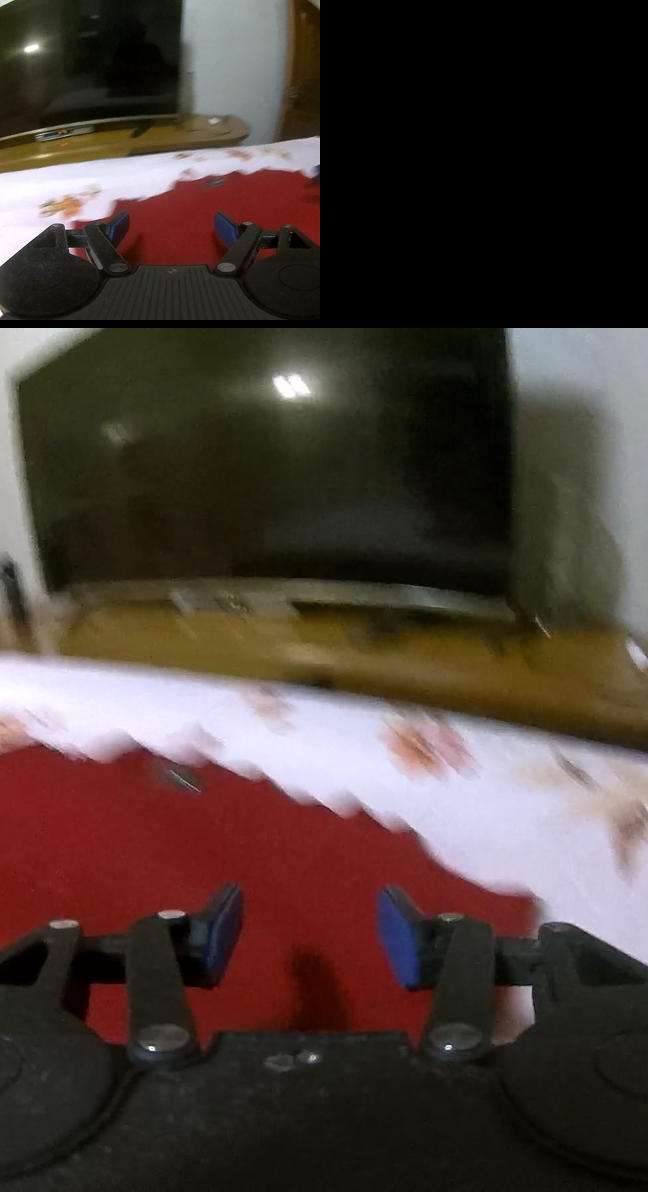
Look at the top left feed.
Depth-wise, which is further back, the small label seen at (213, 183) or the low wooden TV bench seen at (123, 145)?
low wooden TV bench
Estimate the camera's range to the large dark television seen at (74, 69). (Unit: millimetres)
645
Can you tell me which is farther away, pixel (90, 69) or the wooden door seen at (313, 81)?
wooden door seen at (313, 81)
